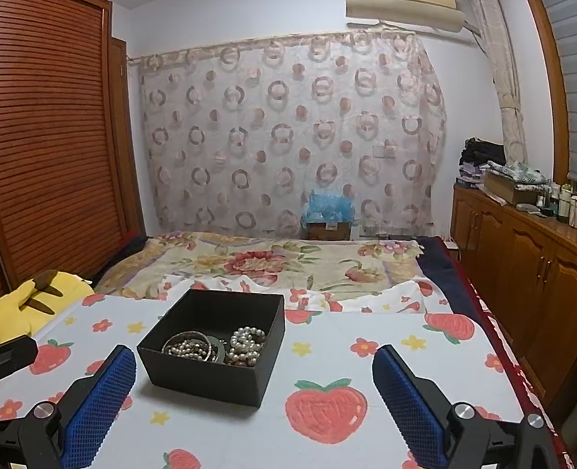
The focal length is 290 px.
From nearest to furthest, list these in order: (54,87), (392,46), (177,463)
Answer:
(177,463) → (54,87) → (392,46)

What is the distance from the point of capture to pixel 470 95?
173.8 centimetres

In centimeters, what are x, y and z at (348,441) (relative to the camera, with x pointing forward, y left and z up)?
(20.3, -5.8, -17.5)

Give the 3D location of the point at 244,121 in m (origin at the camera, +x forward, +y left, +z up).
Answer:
(2.023, 0.302, 0.832)

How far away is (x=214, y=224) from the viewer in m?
2.280

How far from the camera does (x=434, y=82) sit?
5.738 feet

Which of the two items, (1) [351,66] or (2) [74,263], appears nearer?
(2) [74,263]

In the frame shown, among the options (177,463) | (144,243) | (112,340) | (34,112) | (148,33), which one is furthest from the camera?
(148,33)

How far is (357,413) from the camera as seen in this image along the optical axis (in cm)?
23.3

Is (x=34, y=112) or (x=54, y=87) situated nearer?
(x=34, y=112)

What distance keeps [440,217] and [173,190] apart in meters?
2.122

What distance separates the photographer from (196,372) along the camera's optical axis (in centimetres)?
24.1

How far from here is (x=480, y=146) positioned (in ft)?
5.439

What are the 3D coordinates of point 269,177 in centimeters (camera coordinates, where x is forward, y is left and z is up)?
(213.6, 13.6, 41.8)

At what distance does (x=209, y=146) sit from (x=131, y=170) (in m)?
0.663

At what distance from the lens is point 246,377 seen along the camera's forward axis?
23.0 centimetres

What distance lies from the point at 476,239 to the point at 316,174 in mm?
1219

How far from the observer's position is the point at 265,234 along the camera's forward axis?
226.9 centimetres

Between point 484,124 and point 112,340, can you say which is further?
point 484,124

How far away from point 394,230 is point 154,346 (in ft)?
6.763

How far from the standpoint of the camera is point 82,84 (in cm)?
91.9

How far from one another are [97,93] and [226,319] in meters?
1.304

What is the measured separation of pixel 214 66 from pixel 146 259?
1.561m
